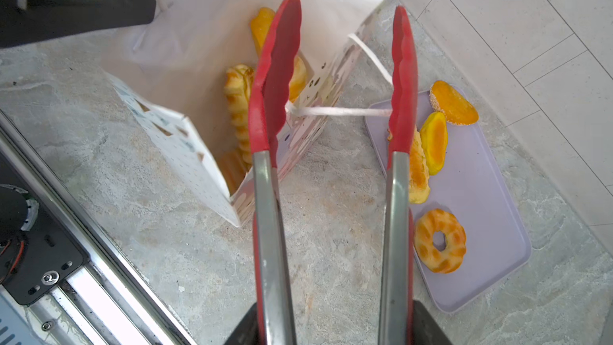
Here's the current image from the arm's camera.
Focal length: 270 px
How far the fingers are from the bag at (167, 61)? Around 0.244 m, I'd say.
